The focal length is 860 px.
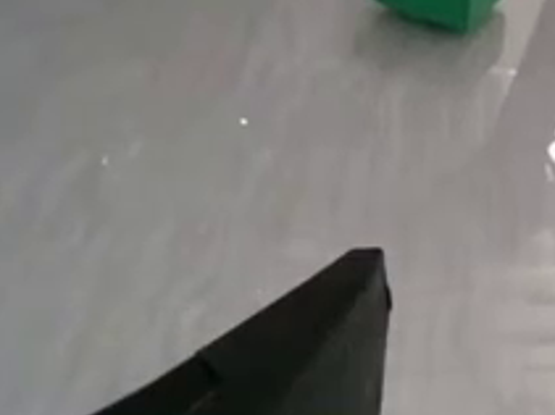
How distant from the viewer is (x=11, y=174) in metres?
0.25

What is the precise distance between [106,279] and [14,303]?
20 mm

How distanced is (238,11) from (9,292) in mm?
129

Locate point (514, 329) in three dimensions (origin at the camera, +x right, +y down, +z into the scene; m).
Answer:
(0.055, 0.029, 0.196)

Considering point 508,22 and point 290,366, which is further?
point 508,22

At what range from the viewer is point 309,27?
29.2 centimetres

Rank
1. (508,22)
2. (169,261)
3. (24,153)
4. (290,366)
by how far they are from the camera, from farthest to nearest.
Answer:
(508,22)
(24,153)
(169,261)
(290,366)

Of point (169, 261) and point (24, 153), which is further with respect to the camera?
point (24, 153)

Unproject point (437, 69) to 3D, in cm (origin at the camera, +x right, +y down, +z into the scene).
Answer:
(5.1, -4.4, 26.9)

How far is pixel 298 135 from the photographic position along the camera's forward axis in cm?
25.3

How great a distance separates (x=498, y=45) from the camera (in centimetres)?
27.6

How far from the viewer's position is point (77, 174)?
0.25 metres

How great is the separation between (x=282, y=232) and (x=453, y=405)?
0.217 ft

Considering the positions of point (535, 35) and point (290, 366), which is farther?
point (535, 35)

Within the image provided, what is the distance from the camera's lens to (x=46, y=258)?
0.748 ft

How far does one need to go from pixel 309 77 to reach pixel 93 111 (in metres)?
0.06

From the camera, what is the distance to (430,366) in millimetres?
192

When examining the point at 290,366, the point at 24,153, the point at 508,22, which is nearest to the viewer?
the point at 290,366

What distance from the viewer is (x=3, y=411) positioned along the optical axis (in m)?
0.20

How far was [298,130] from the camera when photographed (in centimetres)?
25.5

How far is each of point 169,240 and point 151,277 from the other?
0.47 inches

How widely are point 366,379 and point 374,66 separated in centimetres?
19.3

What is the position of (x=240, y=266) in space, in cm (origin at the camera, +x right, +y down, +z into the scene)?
(-0.8, 1.4, 21.9)
